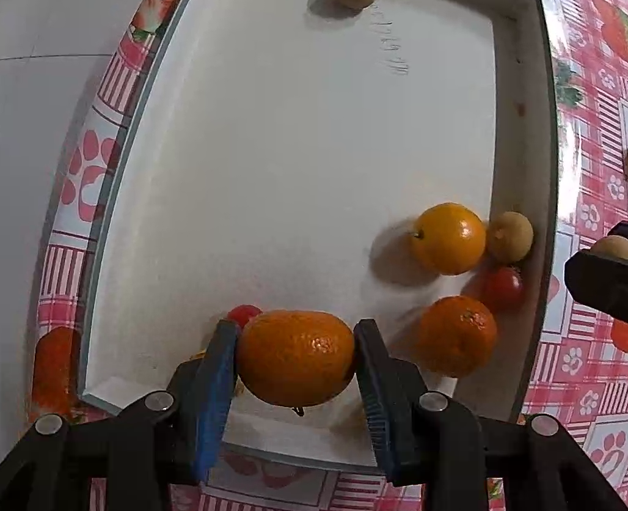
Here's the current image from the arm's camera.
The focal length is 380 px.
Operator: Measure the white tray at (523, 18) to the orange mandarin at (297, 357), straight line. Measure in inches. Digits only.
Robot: 10.1
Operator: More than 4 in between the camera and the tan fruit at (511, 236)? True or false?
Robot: True
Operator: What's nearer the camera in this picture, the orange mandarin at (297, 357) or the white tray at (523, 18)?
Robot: orange mandarin
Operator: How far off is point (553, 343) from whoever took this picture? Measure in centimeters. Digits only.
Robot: 19.7
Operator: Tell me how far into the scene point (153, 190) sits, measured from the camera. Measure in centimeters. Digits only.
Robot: 18.3
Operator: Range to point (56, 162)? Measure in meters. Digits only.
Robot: 0.745
